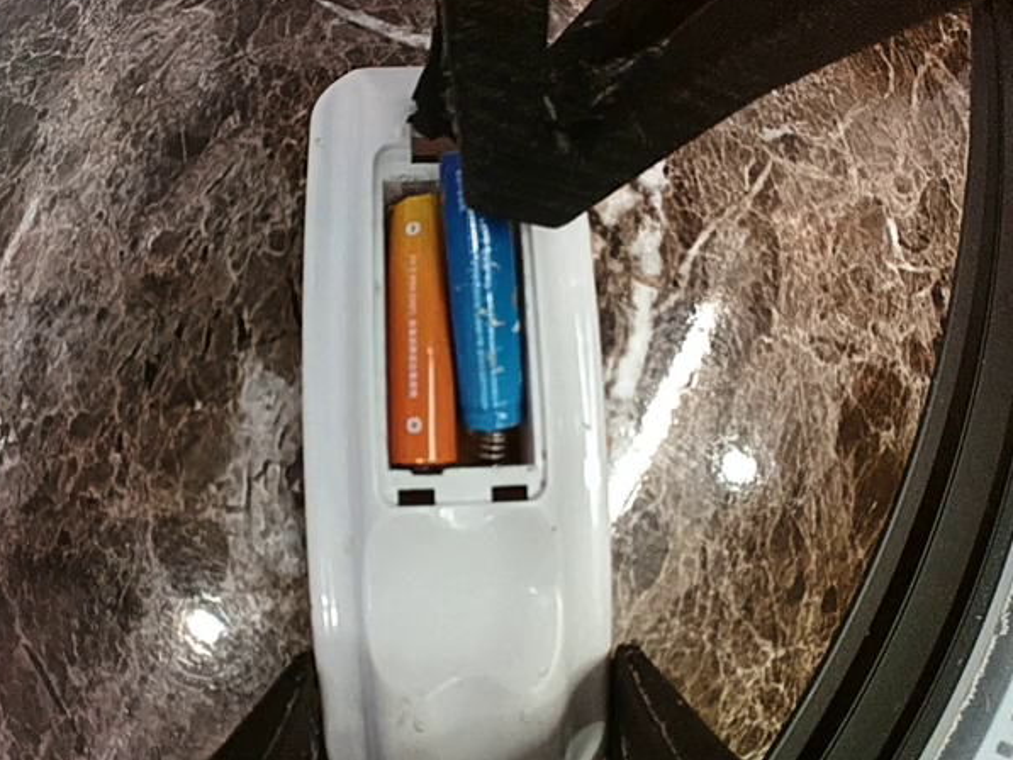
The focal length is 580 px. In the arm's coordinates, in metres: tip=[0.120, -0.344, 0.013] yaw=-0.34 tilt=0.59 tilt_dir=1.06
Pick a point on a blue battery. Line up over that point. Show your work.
Blue battery: at (482, 267)
Spot straight below the gripper: (469, 678)
Error right in the image ≈ 0.001 m
Error up in the image ≈ 0.067 m
Image right, in the arm's axes = (cos(yaw), sin(yaw)) = (cos(-0.34), sin(-0.34)) = (0.943, -0.333)
Image up, in the arm's axes = (-sin(yaw), cos(yaw)) = (0.333, 0.943)
Move = error right × image right + error up × image up = 0.001 × (0.943, -0.333) + 0.067 × (0.333, 0.943) = (0.023, 0.063) m
Goal = tip + move = (0.120, -0.344) + (0.023, 0.063) = (0.143, -0.281) m
Distance to move = √(0.023² + 0.063²) = 0.067 m
Lined up already (within 0.02 m)? 0.067 ≥ 0.02, so no
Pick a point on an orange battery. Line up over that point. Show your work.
Orange battery: at (419, 324)
Spot straight below the gripper: (469, 678)
Error right in the image ≈ -0.008 m
Error up in the image ≈ 0.060 m
Image right, in the arm's axes = (cos(yaw), sin(yaw)) = (cos(-0.34), sin(-0.34)) = (0.943, -0.333)
Image up, in the arm's axes = (-sin(yaw), cos(yaw)) = (0.333, 0.943)
Move = error right × image right + error up × image up = -0.008 × (0.943, -0.333) + 0.060 × (0.333, 0.943) = (0.012, 0.059) m
Goal = tip + move = (0.120, -0.344) + (0.012, 0.059) = (0.132, -0.285) m
Distance to move = √(0.012² + 0.059²) = 0.060 m
Lined up already (within 0.02 m)? 0.060 ≥ 0.02, so no
